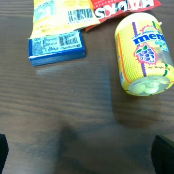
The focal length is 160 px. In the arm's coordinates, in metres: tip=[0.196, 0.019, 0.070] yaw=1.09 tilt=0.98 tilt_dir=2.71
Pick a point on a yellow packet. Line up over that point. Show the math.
Yellow packet: at (63, 12)
Spot straight below the gripper: (82, 157)
Offset right in the image ≈ -0.025 m
Offset up in the image ≈ 0.198 m
Image right, in the arm's axes = (cos(yaw), sin(yaw)) = (cos(1.09), sin(1.09)) = (0.462, 0.887)
Image up, in the arm's axes = (-sin(yaw), cos(yaw)) = (-0.887, 0.462)
Move = offset right · image right + offset up · image up = -0.025 · (0.462, 0.887) + 0.198 · (-0.887, 0.462) = (-0.187, 0.069) m
Goal = tip + move = (0.196, 0.019) + (-0.187, 0.069) = (0.009, 0.088) m
Length of the move = √((-0.187)² + 0.069²) = 0.199 m
Lined up before moving (within 0.02 m)? 0.199 ≥ 0.02, so no
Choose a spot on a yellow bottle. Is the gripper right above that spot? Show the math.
Yellow bottle: at (144, 54)
Spot straight below the gripper: (82, 157)
Offset right in the image ≈ 0.066 m
Offset up in the image ≈ 0.090 m
Image right, in the arm's axes = (cos(yaw), sin(yaw)) = (cos(1.09), sin(1.09)) = (0.462, 0.887)
Image up, in the arm's axes = (-sin(yaw), cos(yaw)) = (-0.887, 0.462)
Move = offset right · image right + offset up · image up = 0.066 · (0.462, 0.887) + 0.090 · (-0.887, 0.462) = (-0.049, 0.100) m
Goal = tip + move = (0.196, 0.019) + (-0.049, 0.100) = (0.147, 0.119) m
Length of the move = √((-0.049)² + 0.100²) = 0.111 m
Lined up (within 0.02 m)? 0.111 ≥ 0.02, so no
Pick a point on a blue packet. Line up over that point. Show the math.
Blue packet: at (56, 46)
Spot straight below the gripper: (82, 157)
Offset right in the image ≈ -0.033 m
Offset up in the image ≈ 0.139 m
Image right, in the arm's axes = (cos(yaw), sin(yaw)) = (cos(1.09), sin(1.09)) = (0.462, 0.887)
Image up, in the arm's axes = (-sin(yaw), cos(yaw)) = (-0.887, 0.462)
Move = offset right · image right + offset up · image up = -0.033 · (0.462, 0.887) + 0.139 · (-0.887, 0.462) = (-0.139, 0.035) m
Goal = tip + move = (0.196, 0.019) + (-0.139, 0.035) = (0.057, 0.054) m
Length of the move = √((-0.139)² + 0.035²) = 0.143 m
Lined up before moving (within 0.02 m)? 0.143 ≥ 0.02, so no
